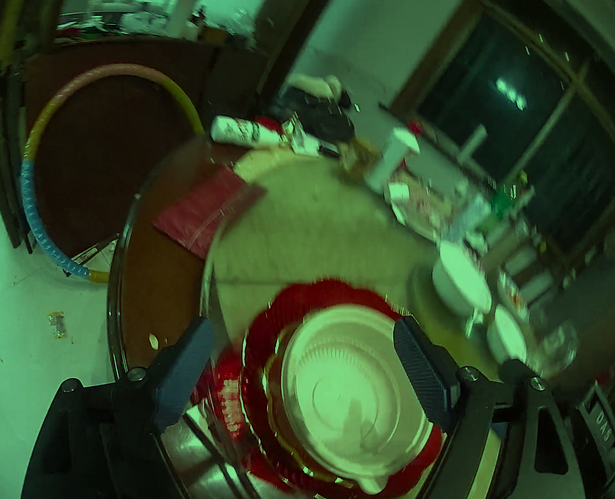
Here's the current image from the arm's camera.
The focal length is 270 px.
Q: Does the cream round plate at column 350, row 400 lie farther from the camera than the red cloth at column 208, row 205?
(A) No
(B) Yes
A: A
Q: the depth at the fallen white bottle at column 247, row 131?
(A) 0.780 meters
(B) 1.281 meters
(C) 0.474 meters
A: C
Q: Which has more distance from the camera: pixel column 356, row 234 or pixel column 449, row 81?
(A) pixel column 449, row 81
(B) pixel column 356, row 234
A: A
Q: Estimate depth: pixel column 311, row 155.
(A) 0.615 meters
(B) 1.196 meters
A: A
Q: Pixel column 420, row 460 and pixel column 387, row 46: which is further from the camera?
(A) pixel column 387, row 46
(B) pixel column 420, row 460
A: A
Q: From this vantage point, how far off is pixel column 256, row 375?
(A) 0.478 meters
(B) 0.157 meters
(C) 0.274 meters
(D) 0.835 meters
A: B
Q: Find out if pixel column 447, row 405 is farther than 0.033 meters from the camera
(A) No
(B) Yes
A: B
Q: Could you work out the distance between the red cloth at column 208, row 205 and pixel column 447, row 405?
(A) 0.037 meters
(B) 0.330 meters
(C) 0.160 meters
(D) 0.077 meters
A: B
